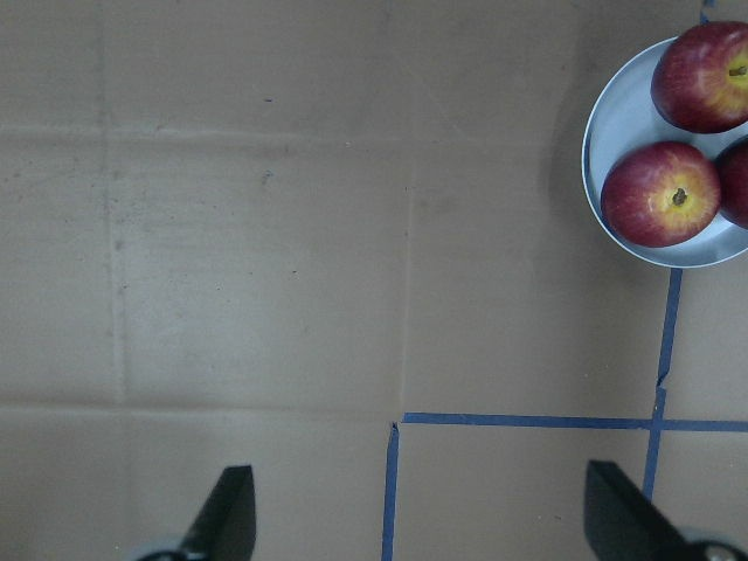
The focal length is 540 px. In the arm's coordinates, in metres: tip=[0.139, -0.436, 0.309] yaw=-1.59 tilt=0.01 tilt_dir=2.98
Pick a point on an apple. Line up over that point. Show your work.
Apple: at (699, 78)
Spot straight below the gripper: (392, 310)
Gap right in the picture ~ 0.215 m
Gap up in the picture ~ 0.174 m
Picture right, in the arm's axes = (cos(yaw), sin(yaw)) = (cos(-1.59), sin(-1.59)) = (-0.019, -1.000)
Picture up, in the arm's axes = (-sin(yaw), cos(yaw)) = (1.000, -0.019)
Move = gap right * picture right + gap up * picture up = 0.215 * (-0.019, -1.000) + 0.174 * (1.000, -0.019) = (0.170, -0.218) m
New position = tip + move = (0.139, -0.436) + (0.170, -0.218) = (0.309, -0.654) m
Length of the move = sqrt(0.170**2 + (-0.218)**2) = 0.276 m
Lined up before the move (within 0.02 m)? 0.276 >= 0.02, so no
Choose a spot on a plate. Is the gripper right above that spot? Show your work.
Plate: at (624, 122)
Spot straight below the gripper: (392, 310)
Gap right in the picture ~ 0.192 m
Gap up in the picture ~ 0.157 m
Picture right, in the arm's axes = (cos(yaw), sin(yaw)) = (cos(-1.59), sin(-1.59)) = (-0.019, -1.000)
Picture up, in the arm's axes = (-sin(yaw), cos(yaw)) = (1.000, -0.019)
Move = gap right * picture right + gap up * picture up = 0.192 * (-0.019, -1.000) + 0.157 * (1.000, -0.019) = (0.153, -0.195) m
New position = tip + move = (0.139, -0.436) + (0.153, -0.195) = (0.292, -0.631) m
Length of the move = sqrt(0.153**2 + (-0.195)**2) = 0.248 m
Lined up (within 0.02 m)? 0.248 >= 0.02, so no
